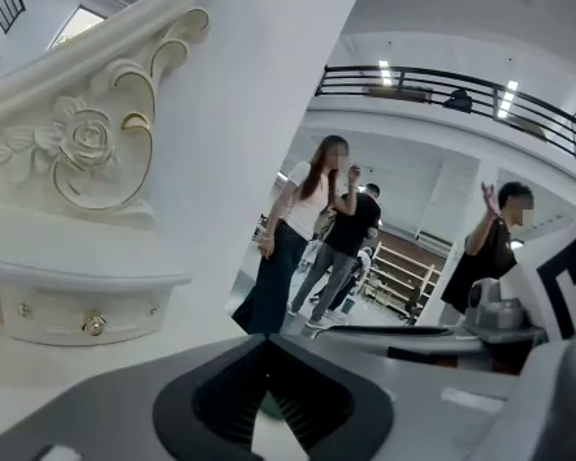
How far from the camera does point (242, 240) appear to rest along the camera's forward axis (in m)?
0.496

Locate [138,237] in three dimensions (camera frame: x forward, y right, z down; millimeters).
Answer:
(222, -200, 8)

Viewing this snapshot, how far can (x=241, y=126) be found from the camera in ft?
1.149

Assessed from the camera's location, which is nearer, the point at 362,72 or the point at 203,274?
the point at 203,274

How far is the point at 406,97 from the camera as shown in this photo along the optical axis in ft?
6.846

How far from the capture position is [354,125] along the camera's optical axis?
2208 millimetres

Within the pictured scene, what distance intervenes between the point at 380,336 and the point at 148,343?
0.758ft

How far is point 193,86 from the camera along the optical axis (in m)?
0.232

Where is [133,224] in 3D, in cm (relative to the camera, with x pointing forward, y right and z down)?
(22.5, -21.2, -1.1)

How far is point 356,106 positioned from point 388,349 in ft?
8.908

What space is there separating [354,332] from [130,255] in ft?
0.709

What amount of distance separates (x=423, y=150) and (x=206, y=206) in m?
2.471

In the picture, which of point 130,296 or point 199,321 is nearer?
point 130,296

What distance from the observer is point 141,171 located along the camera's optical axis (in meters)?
0.211

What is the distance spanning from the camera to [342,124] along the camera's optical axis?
229.5 cm

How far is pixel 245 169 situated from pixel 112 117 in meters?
0.272

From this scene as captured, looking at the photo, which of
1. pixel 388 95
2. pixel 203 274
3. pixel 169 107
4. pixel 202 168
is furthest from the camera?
pixel 388 95

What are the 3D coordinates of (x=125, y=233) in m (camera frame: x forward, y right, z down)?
(0.209, -0.212, 0.002)

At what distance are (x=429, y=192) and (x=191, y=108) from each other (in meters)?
3.670

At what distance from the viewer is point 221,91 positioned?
0.914ft

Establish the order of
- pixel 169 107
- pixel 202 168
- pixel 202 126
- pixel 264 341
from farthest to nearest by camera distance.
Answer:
pixel 202 168
pixel 202 126
pixel 169 107
pixel 264 341

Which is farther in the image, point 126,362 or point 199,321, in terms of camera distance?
point 199,321

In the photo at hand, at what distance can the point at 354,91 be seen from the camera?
247.5cm
